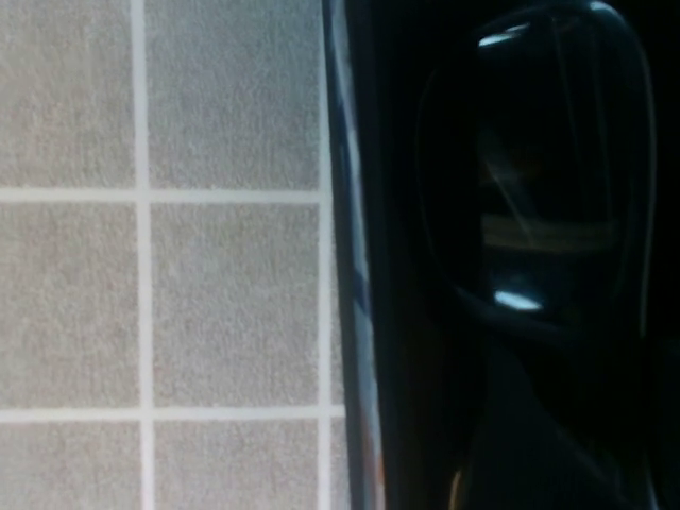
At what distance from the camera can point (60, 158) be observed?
0.14m

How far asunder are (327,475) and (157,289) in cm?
5.8

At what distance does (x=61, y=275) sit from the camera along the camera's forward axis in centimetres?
14.1

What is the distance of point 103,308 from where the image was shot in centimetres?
14.2

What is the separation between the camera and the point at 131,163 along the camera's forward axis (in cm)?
14.0

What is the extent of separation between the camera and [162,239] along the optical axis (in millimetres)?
142

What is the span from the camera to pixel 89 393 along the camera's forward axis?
0.471 ft

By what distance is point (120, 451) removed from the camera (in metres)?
0.14

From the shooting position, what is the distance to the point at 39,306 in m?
0.14

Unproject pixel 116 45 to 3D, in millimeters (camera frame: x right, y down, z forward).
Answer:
(-46, -46, 138)

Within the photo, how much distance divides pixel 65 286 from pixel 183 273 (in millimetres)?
26

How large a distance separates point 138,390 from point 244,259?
0.04 metres

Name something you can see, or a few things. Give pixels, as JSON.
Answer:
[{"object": "glasses", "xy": [553, 171]}]

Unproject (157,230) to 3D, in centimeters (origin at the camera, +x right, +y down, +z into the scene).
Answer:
(-3.8, -0.7, 14.1)

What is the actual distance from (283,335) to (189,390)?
2.4 centimetres
